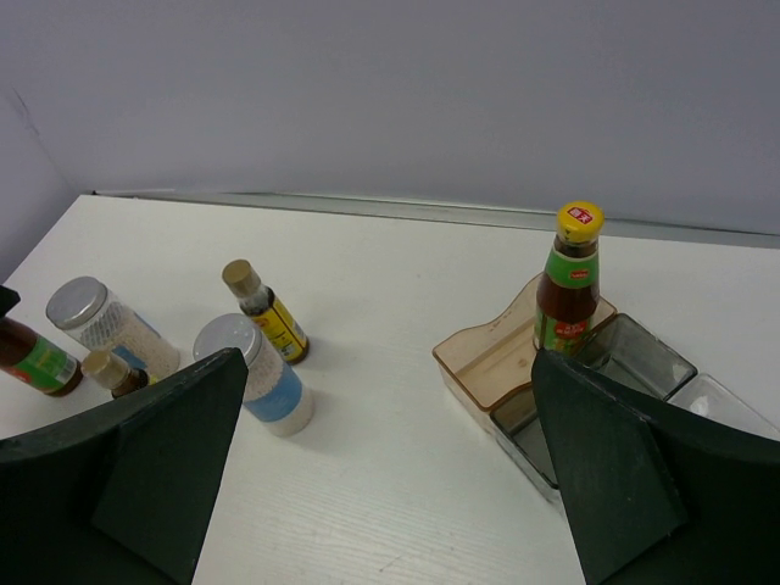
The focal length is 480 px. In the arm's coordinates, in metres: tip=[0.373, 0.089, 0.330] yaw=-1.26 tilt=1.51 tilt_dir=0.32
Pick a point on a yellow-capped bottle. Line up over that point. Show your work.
Yellow-capped bottle: pixel (567, 295)
Where the gripper would land: (464, 548)
Gap right in the image ~ 0.107 m
Gap up in the image ~ 0.163 m
Image right, in the arm's axes = (cos(yaw), sin(yaw)) = (cos(-1.26), sin(-1.26)) = (0.306, -0.952)
Image up, in the arm's axes = (-sin(yaw), cos(yaw)) = (0.952, 0.306)
Move = gap right * image right + gap up * image up = 0.107 * (0.306, -0.952) + 0.163 * (0.952, 0.306) = (0.188, -0.052) m
Target = tip + move = (0.373, 0.089) + (0.188, -0.052) = (0.561, 0.037) m
Distance to move = sqrt(0.188**2 + (-0.052)**2) = 0.195 m
Already lined up (within 0.02 m)? 0.195 >= 0.02, so no
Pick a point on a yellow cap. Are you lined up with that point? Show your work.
Yellow cap: pixel (580, 219)
Where the gripper would land: (464, 548)
Gap right in the image ~ 0.113 m
Gap up in the image ~ 0.177 m
Image right, in the arm's axes = (cos(yaw), sin(yaw)) = (cos(-1.26), sin(-1.26)) = (0.306, -0.952)
Image up, in the arm's axes = (-sin(yaw), cos(yaw)) = (0.952, 0.306)
Move = gap right * image right + gap up * image up = 0.113 * (0.306, -0.952) + 0.177 * (0.952, 0.306) = (0.203, -0.053) m
Target = tip + move = (0.373, 0.089) + (0.203, -0.053) = (0.576, 0.036) m
Distance to move = sqrt(0.203**2 + (-0.053)**2) = 0.210 m
Lined up (within 0.02 m)? 0.210 >= 0.02, so no
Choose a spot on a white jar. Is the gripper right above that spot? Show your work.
White jar: pixel (277, 399)
Where the gripper would land: (464, 548)
Gap right in the image ~ -0.157 m
Gap up in the image ~ 0.117 m
Image right, in the arm's axes = (cos(yaw), sin(yaw)) = (cos(-1.26), sin(-1.26)) = (0.306, -0.952)
Image up, in the arm's axes = (-sin(yaw), cos(yaw)) = (0.952, 0.306)
Move = gap right * image right + gap up * image up = -0.157 * (0.306, -0.952) + 0.117 * (0.952, 0.306) = (0.063, 0.185) m
Target = tip + move = (0.373, 0.089) + (0.063, 0.185) = (0.436, 0.274) m
Distance to move = sqrt(0.063**2 + 0.185**2) = 0.195 m
Lined up (within 0.02 m)? 0.195 >= 0.02, so no
